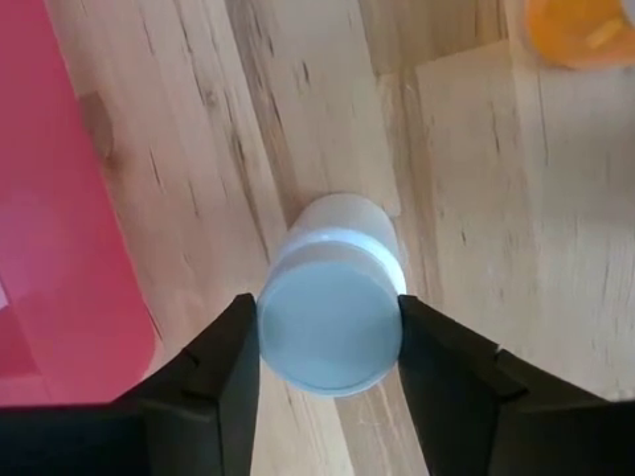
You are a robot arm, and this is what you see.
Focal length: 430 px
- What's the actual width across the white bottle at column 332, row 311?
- 3.3 cm
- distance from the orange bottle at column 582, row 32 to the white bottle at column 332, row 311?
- 10.5 cm
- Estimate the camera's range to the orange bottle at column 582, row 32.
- 11.8 cm
